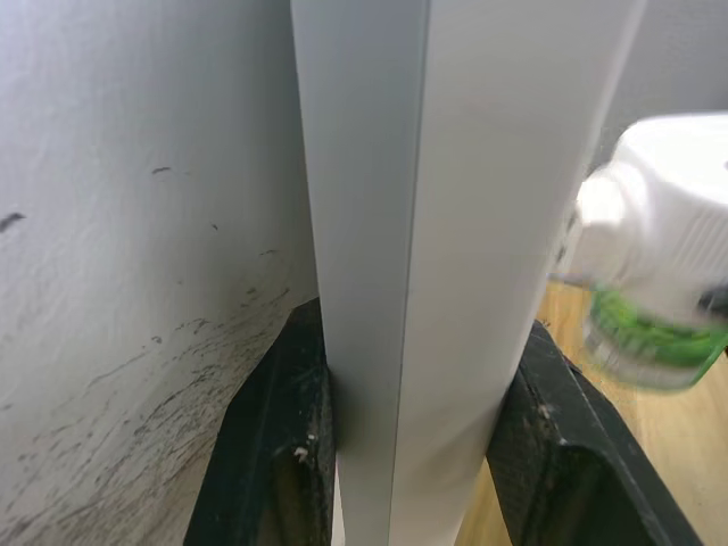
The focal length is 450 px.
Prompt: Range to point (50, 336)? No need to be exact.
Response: 6 centimeters

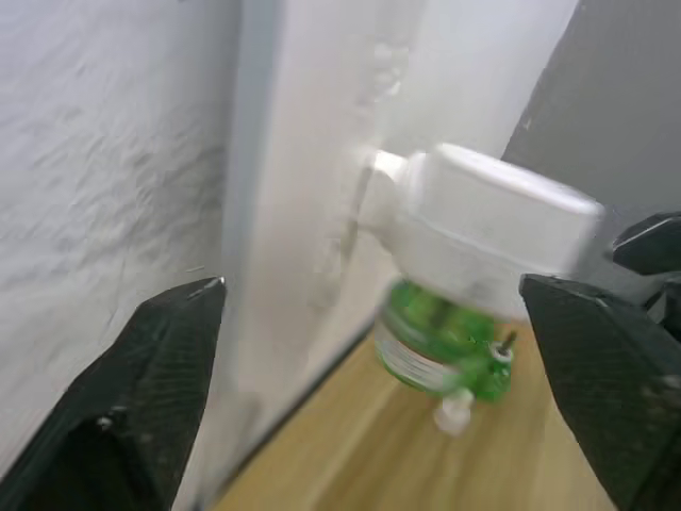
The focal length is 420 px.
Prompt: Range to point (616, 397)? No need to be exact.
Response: 7 centimeters

